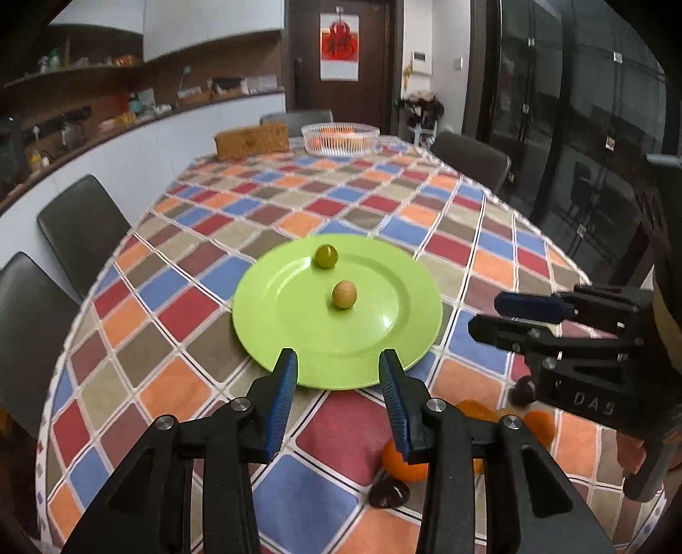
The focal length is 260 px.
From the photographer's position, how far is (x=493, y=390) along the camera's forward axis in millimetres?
206

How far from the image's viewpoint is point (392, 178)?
0.594 meters

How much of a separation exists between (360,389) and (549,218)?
5.064 ft

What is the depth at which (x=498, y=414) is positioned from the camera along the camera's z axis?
172 millimetres

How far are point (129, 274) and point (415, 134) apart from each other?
2.166m

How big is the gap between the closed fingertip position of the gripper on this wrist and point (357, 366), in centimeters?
9.3

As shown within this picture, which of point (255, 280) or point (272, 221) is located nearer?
point (255, 280)

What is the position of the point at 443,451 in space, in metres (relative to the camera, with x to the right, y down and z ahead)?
(0.028, 0.043, 0.056)

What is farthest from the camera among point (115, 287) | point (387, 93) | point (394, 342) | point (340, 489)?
point (387, 93)

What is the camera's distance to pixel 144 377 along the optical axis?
0.210m

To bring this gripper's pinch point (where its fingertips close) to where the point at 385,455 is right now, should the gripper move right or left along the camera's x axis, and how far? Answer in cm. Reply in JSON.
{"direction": "right", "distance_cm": 3.3}

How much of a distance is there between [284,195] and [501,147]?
1.702 m

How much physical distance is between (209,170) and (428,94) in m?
1.917

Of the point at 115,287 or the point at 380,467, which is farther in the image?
the point at 115,287

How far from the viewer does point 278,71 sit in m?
1.434

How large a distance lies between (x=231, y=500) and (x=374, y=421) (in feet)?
0.571

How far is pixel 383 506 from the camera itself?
130 mm

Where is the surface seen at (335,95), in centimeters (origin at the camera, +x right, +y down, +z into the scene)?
(-2.0, -169.7, 184.0)

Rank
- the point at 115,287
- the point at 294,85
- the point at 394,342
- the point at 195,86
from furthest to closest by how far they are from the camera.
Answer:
the point at 294,85, the point at 195,86, the point at 115,287, the point at 394,342

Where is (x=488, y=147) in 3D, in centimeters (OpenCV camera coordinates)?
(43.9, -41.5, 59.3)

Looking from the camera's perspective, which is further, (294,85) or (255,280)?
(294,85)

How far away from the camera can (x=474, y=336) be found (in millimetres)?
152

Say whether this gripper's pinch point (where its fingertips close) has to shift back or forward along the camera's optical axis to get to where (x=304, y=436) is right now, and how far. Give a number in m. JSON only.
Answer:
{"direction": "forward", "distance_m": 0.054}

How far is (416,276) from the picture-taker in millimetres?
299

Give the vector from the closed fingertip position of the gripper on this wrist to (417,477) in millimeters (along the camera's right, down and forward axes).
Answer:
(55, 93, 9)

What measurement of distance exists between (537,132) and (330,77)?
5.545 ft

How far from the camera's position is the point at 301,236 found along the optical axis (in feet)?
1.284
